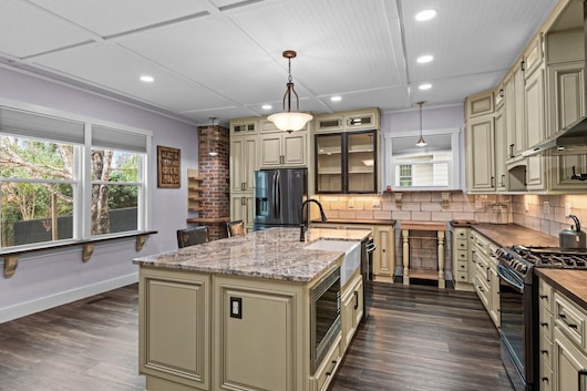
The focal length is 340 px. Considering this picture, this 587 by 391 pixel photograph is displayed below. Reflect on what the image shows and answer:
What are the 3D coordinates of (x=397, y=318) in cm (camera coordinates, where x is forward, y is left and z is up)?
(375, -110, -132)

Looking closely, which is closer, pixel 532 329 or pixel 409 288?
pixel 532 329

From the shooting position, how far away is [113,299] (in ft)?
13.9

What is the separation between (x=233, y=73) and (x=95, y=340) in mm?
3000

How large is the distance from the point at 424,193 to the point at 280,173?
7.55 ft

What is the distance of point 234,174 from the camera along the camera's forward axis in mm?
6065

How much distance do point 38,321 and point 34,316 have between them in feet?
0.71

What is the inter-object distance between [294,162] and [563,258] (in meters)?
3.95

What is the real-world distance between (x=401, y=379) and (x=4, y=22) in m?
4.04

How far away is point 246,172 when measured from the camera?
5972mm

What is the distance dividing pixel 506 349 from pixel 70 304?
14.8 feet

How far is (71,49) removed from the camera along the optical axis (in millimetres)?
3057

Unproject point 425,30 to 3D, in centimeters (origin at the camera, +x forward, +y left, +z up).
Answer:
(288, -108, 135)

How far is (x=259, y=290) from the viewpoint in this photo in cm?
196

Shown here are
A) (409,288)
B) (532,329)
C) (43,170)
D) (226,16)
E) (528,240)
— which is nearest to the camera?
(532,329)

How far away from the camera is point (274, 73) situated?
149 inches

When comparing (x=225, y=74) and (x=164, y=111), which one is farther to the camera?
(x=164, y=111)

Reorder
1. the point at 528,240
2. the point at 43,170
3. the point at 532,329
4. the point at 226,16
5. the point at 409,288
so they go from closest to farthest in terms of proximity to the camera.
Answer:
the point at 532,329
the point at 226,16
the point at 528,240
the point at 43,170
the point at 409,288

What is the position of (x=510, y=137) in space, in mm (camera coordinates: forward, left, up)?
(3754, -2274, 608)

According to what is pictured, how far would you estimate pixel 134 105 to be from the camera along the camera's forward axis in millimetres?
5032

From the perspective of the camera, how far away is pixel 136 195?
522 centimetres

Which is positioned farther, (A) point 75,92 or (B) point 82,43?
(A) point 75,92

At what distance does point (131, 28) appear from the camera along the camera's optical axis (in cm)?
270
